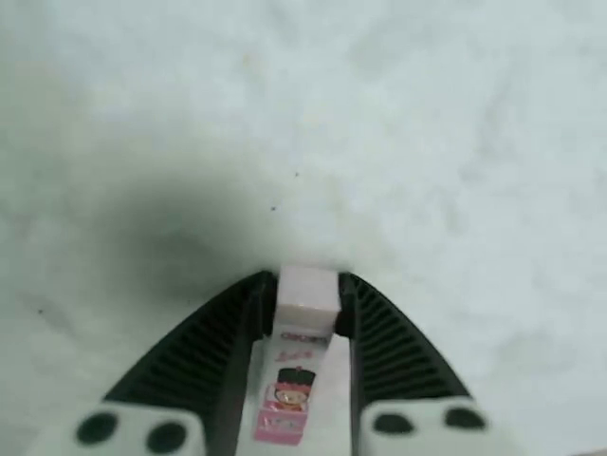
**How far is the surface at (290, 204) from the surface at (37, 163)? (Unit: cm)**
6.0 cm

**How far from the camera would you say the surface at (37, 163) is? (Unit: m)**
0.100 m

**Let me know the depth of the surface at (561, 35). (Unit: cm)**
9.5 cm

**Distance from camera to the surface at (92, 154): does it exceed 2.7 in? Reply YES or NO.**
YES

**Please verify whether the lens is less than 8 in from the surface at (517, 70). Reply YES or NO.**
YES

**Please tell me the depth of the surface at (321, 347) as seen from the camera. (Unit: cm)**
12.2 cm

